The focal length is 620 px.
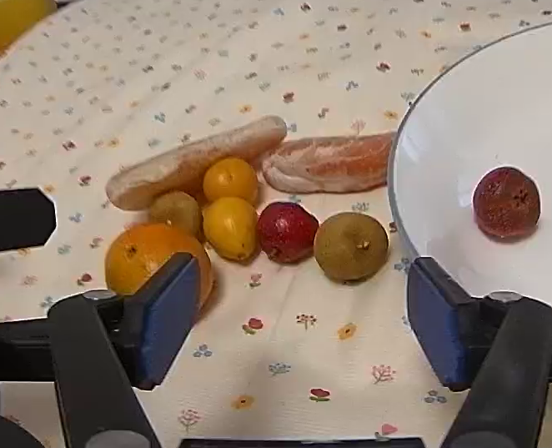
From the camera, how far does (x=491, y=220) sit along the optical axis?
21.9 cm

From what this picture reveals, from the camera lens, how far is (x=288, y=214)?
24.9 cm

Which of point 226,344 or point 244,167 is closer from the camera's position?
point 226,344

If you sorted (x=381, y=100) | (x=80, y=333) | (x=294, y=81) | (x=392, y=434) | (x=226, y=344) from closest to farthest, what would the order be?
(x=80, y=333) < (x=392, y=434) < (x=226, y=344) < (x=381, y=100) < (x=294, y=81)

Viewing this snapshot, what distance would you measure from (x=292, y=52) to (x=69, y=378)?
0.345 meters

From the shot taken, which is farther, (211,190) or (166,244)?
(211,190)

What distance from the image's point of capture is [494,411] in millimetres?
67

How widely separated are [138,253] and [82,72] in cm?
27.5

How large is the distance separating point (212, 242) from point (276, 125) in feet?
0.222

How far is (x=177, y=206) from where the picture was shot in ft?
0.878

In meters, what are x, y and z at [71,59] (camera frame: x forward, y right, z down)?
(0.481, -0.170, -0.131)

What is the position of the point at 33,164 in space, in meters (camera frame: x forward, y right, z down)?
(0.369, -0.152, -0.033)

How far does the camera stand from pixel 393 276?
236mm

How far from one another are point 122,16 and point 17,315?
347 mm

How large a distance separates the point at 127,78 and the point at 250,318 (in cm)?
24.7

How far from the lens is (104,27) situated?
0.518 m

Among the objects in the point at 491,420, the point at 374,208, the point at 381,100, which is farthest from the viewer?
the point at 381,100

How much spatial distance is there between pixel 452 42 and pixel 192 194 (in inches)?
7.31

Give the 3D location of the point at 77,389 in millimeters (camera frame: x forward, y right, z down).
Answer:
(73, -24, 21)

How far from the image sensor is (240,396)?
212mm

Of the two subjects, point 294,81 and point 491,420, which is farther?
point 294,81

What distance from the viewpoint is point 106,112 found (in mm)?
394

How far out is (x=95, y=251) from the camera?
0.293m
